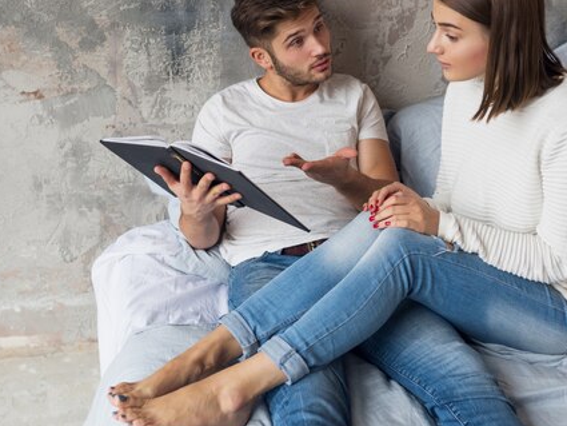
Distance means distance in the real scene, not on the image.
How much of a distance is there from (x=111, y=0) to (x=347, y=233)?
0.95m

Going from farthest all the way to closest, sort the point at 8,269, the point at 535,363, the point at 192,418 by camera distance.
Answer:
the point at 8,269 > the point at 535,363 > the point at 192,418

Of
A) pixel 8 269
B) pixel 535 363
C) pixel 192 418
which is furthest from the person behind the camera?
pixel 8 269

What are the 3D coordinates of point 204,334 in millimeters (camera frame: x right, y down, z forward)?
(-183, 283, 1690)

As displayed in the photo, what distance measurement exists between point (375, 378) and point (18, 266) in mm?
1278

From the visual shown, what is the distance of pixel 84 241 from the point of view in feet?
7.45

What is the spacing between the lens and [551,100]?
4.78ft

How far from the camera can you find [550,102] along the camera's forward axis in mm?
1457

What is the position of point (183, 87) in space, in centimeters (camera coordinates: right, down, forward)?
(-29, -37, 211)

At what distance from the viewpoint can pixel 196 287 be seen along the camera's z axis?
72.0 inches

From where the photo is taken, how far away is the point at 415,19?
2.13 m

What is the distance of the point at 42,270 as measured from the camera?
2.29m

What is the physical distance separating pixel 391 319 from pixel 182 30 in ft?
3.35

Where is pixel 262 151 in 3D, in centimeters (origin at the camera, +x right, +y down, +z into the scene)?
(-6, -16, 191)

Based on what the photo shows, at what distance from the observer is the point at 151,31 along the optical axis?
6.64 ft

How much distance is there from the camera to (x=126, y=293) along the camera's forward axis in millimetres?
1805

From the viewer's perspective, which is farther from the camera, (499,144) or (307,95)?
(307,95)

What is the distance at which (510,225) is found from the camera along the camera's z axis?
5.15 feet

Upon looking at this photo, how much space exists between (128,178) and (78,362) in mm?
625

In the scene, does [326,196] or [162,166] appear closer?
[162,166]

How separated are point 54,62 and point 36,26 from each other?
0.35ft

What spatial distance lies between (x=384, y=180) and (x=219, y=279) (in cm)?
50

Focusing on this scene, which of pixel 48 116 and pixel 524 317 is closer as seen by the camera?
pixel 524 317
